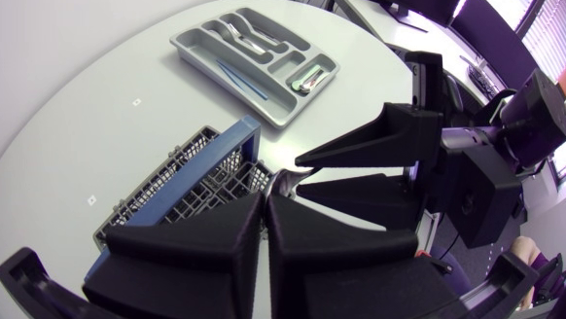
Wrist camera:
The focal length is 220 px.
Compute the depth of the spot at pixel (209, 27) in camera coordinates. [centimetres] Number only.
49.5
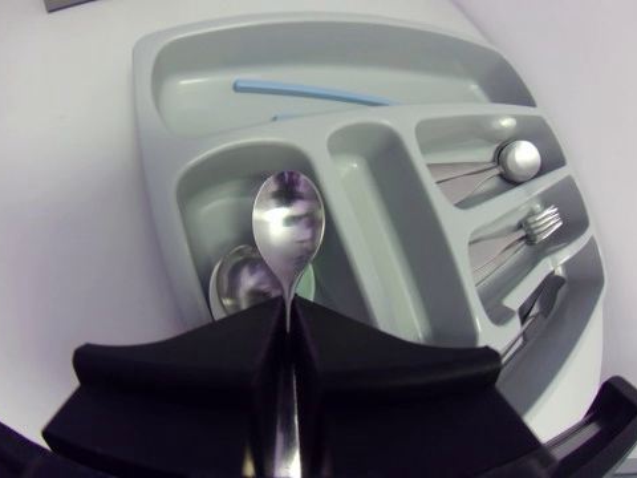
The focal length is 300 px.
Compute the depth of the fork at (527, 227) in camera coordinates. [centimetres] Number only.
22.9
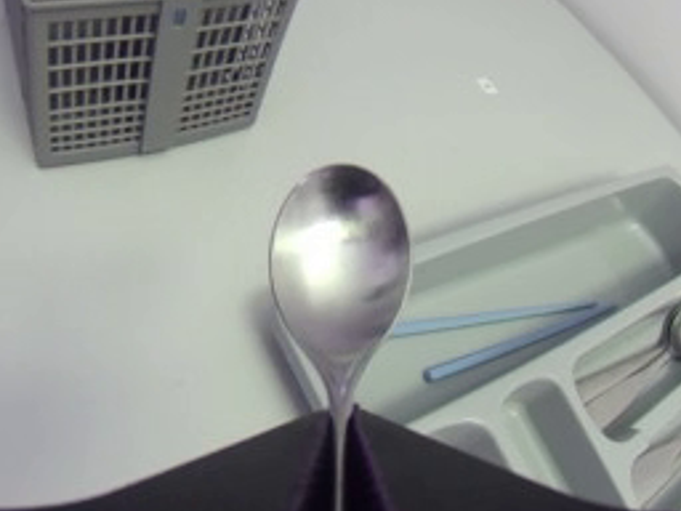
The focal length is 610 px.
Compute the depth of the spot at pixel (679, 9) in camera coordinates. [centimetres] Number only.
57.4
